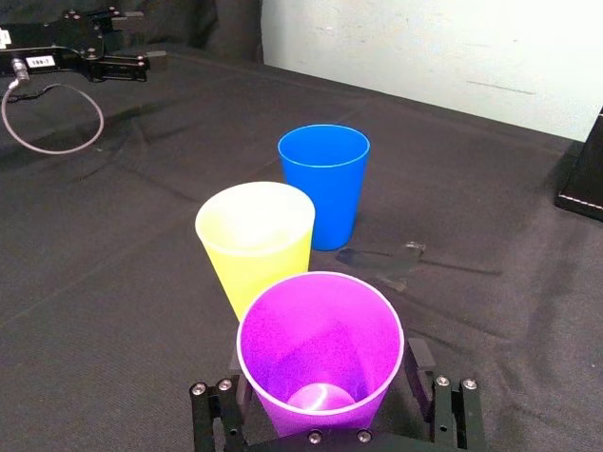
The distance between the lens and point <230, 116> is 512 millimetres.
Looking through the camera, the purple plastic cup at <320, 353> is about 186 millimetres away.
Between point <502, 52> and point <349, 324>, the one lying at greater depth is point <502, 52>.
In the real scene, the purple plastic cup at <320, 353> and point <113, 323> are separated by 153 millimetres, point to point.
The distance separating point <267, 438> and point <349, 324> is roughly 76 millimetres.
The depth of point <573, 225> is 311 millimetres.
Comparing how far point <113, 323> and point <297, 376> are from the camera, the farther is point <113, 323>.
